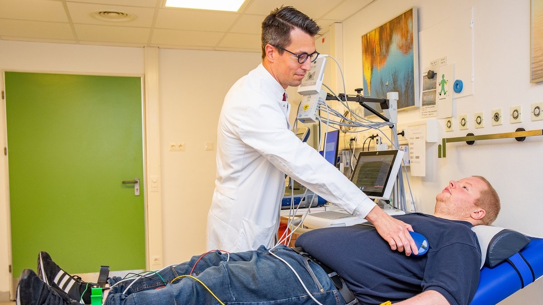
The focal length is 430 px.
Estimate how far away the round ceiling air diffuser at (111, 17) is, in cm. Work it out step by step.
Opposite edges: (91, 14), (136, 18)
Real size ≈ 32.7 cm
Size in pixels = √((136 − 91)² + (18 − 14)²) = 45 px
Depth = focal length × real size / size in pixels = 430 × 32.7 / 45 = 312.5 cm
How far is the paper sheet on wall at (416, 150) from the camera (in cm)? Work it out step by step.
Opposite edges: (416, 125), (416, 176)
Real size ≈ 30.1 cm
Size in pixels = 176 − 125 = 51 px
Depth = focal length × real size / size in pixels = 430 × 30.1 / 51 = 253.8 cm
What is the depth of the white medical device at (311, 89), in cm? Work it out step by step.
Opposite edges: (315, 59), (314, 122)
Real size ≈ 29.5 cm
Size in pixels = √((315 − 314)² + (122 − 59)²) = 63 px
Depth = focal length × real size / size in pixels = 430 × 29.5 / 63 = 201.3 cm
